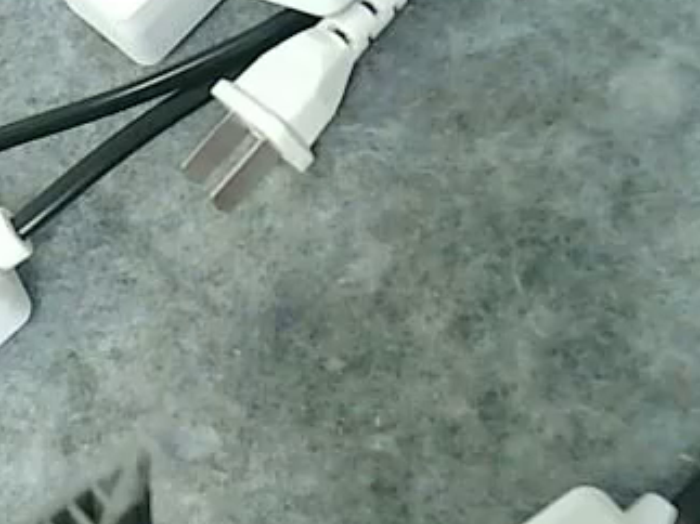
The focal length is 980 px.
Query: What is the depth value of the spot at [386, 347] (meters)? Reply in plain English.
Result: Roughly 0.177 metres.
Query: Tell me how far into the scene the spot at [289, 421] sits, measured from the camera. I need it in meters. Reply in plain English.
Result: About 0.176 metres.
Query: Work out how far the spot at [189, 375] is from the camera's viewpoint. I need it in meters. Reply in plain English.
Result: Its depth is about 0.183 metres.
Query: the depth at the spot at [341, 273] (meters)? Reply in plain English.
Result: It's roughly 0.182 metres from the lens.
Query: Find the distance between the spot at [638, 89] and the camera. I need it in meters. Reply in plain English.
Result: The spot at [638, 89] sits about 0.181 metres away.
Query: Quick check: how far is the spot at [341, 273] from the spot at [638, 89] (meters)? Reply in plain English.
Result: It's about 0.061 metres.
